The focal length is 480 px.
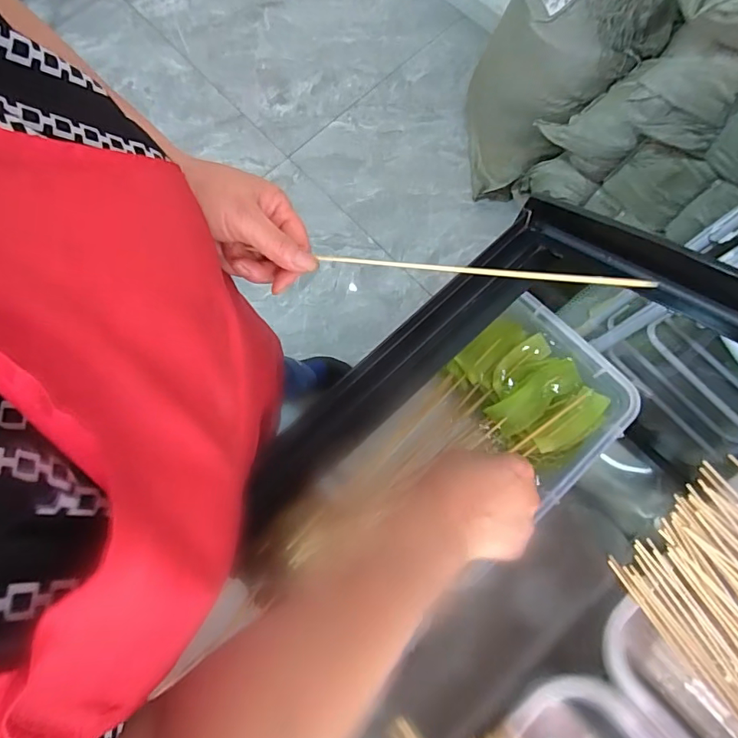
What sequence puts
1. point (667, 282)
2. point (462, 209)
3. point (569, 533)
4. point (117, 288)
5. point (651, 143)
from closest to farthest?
1. point (117, 288)
2. point (667, 282)
3. point (569, 533)
4. point (651, 143)
5. point (462, 209)

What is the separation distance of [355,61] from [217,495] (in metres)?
1.592

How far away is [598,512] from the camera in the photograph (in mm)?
526

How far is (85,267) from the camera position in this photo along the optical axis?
17.4cm

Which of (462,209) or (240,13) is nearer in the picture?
(462,209)

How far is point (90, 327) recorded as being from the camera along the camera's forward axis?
0.172 m

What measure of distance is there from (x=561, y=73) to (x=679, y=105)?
0.301 m

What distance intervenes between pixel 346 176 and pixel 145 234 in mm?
1276

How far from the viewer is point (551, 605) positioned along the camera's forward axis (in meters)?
0.528

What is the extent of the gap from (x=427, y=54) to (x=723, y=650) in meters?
1.538

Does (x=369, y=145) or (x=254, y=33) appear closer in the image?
(x=369, y=145)

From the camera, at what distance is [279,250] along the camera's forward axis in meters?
0.312

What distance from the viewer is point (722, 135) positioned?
0.792 m

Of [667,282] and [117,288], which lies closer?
[117,288]

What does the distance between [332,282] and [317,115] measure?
53.6 centimetres

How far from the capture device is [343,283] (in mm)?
1287

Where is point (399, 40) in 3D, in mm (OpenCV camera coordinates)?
(90, -1002, 1422)

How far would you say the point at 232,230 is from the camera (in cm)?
30.0

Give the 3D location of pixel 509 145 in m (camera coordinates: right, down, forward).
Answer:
(0.349, -0.564, 1.205)

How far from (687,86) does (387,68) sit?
912mm

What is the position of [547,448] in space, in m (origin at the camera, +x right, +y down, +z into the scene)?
(0.162, 0.072, 0.457)

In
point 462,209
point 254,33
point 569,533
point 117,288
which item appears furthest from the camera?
point 254,33

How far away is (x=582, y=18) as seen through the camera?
93.9 cm
